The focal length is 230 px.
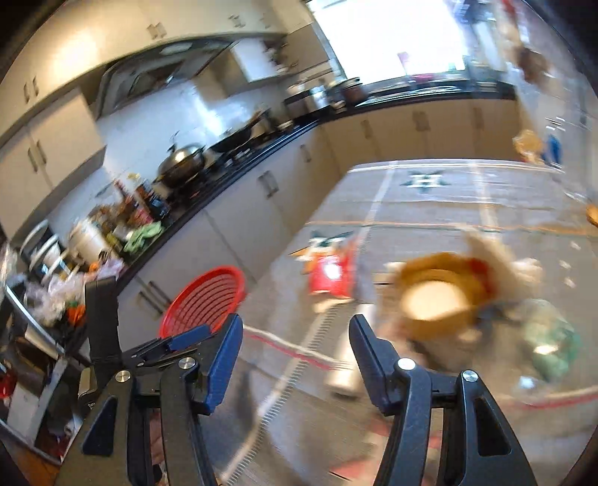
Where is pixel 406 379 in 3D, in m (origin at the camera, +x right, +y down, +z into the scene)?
(0.038, 0.042, 0.064)

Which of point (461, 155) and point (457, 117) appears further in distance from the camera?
point (461, 155)

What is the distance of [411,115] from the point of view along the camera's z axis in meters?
1.097

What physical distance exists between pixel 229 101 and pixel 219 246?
131.9 cm

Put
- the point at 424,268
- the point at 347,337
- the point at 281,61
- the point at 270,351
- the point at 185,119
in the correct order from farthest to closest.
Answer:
the point at 281,61
the point at 185,119
the point at 270,351
the point at 347,337
the point at 424,268

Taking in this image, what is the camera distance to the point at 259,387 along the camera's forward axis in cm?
22.6

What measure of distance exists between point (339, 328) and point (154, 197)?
1.032 meters

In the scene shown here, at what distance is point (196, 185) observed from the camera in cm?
113.9

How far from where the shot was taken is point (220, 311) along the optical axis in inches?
19.95

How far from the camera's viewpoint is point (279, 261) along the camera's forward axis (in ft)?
1.285

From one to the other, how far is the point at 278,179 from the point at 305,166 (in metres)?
0.281

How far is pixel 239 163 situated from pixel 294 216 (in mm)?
449

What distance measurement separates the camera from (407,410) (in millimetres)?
51

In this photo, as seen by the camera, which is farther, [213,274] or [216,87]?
[216,87]

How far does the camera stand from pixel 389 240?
32.4cm

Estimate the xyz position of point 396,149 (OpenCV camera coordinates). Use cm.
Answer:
(69.2, -74.0, 133.0)

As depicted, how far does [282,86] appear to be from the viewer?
1.847m

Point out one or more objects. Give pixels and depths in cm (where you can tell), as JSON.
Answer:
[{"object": "blurred yellow cup", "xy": [437, 299], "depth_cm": 15.7}, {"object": "green bag", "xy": [553, 343]}, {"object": "red wrapper", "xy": [330, 274], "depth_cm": 30.2}]
